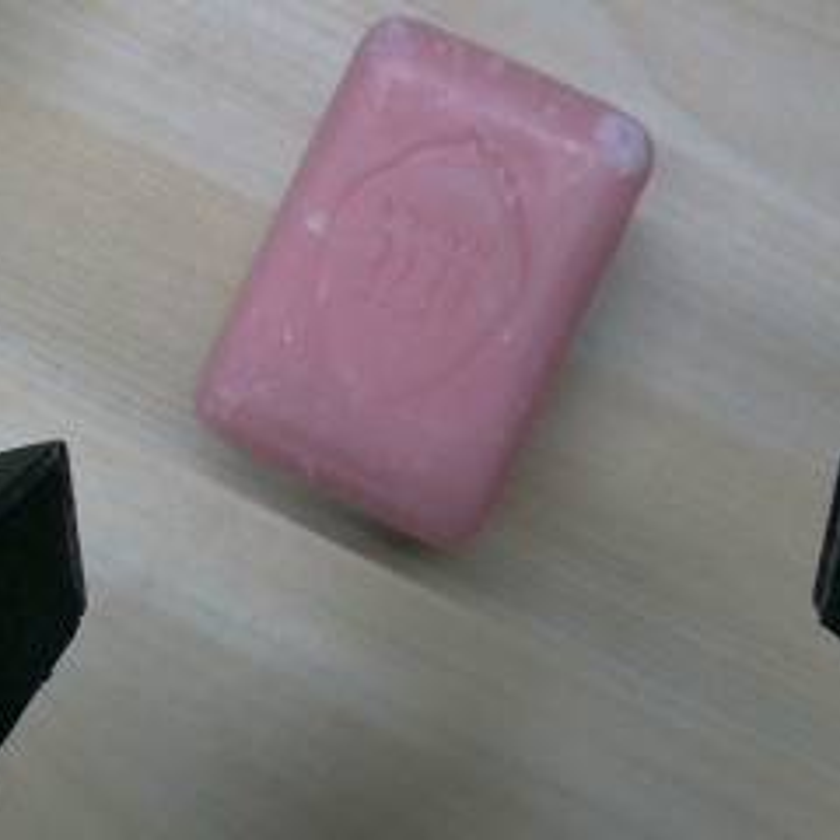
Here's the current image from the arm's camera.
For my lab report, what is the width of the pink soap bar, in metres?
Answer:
0.049
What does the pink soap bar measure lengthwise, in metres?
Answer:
0.073
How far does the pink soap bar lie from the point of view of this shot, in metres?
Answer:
0.119
